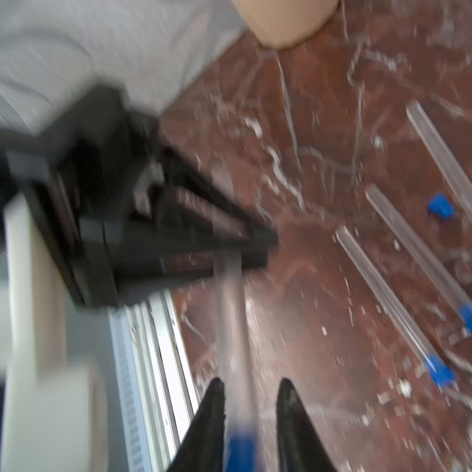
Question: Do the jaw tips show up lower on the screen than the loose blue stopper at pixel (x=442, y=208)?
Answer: Yes.

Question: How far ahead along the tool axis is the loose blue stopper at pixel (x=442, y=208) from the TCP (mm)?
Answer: 185mm forward.

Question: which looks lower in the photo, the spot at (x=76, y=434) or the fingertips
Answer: In the photo, the spot at (x=76, y=434) appears lower than the fingertips.

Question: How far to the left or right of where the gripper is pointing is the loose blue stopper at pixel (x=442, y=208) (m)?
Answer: Should be 0.189m to the right.

